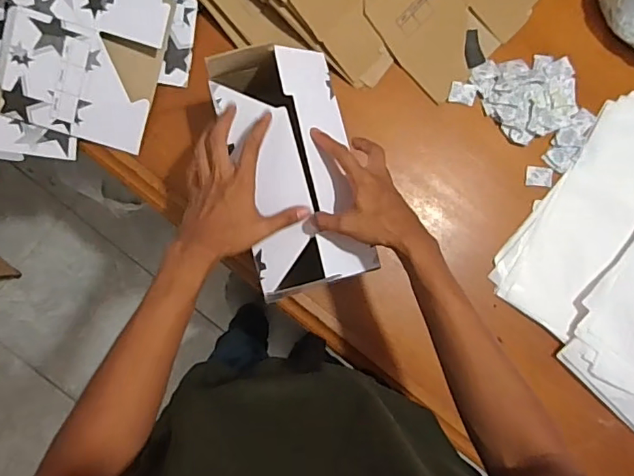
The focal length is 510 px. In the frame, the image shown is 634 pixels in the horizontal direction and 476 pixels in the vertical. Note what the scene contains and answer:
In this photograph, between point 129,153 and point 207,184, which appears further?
point 129,153

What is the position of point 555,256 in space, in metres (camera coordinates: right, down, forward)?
(0.352, 0.027, 0.752)

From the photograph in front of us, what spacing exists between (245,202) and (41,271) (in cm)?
116.4

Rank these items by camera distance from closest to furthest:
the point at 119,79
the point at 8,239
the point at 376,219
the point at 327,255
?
the point at 376,219 < the point at 327,255 < the point at 119,79 < the point at 8,239

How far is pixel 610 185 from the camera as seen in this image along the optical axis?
0.77 meters

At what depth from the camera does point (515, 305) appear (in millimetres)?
748

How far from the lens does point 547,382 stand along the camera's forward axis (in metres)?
0.75

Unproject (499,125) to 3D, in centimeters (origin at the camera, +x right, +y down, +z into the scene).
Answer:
(27.2, -16.8, 76.1)

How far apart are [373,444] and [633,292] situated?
0.57 metres

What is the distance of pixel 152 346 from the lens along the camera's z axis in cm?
46.6

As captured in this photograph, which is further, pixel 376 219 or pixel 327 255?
pixel 327 255

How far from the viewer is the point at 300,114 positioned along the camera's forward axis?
593 mm

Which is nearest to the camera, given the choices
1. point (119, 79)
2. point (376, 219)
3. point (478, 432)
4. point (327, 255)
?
point (478, 432)

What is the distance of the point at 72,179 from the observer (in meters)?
1.44

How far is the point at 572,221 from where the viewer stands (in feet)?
2.49

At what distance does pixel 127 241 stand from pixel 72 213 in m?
0.17

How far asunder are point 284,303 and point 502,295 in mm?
320

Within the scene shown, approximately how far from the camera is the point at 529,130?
2.487ft

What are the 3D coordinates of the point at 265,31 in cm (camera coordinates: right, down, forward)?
(-7.4, -29.9, 73.7)

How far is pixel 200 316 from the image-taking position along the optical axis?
4.787 feet

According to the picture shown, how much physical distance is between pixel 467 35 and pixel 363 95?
18.1 cm

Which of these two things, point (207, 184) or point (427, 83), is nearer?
point (207, 184)

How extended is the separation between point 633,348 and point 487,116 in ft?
1.30
